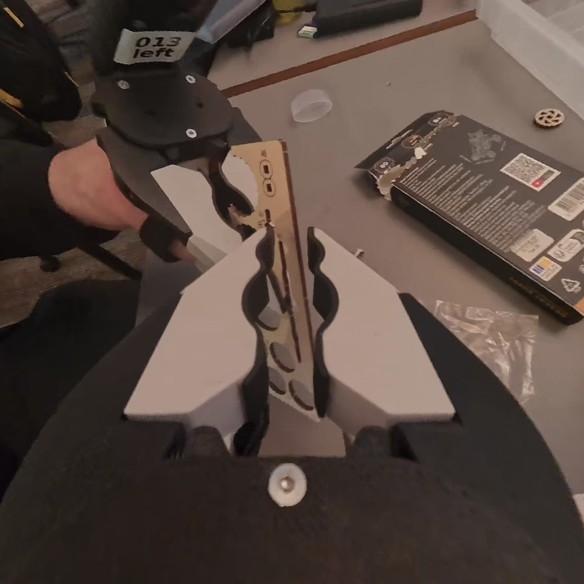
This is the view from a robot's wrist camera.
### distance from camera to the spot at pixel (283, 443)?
23.7 cm

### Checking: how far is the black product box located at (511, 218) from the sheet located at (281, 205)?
17.9 cm

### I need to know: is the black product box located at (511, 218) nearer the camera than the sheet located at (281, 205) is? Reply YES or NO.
NO

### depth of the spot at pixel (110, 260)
72.3 cm

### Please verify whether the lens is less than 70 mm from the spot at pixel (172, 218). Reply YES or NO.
NO

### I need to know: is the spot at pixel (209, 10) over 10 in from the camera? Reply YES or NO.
NO

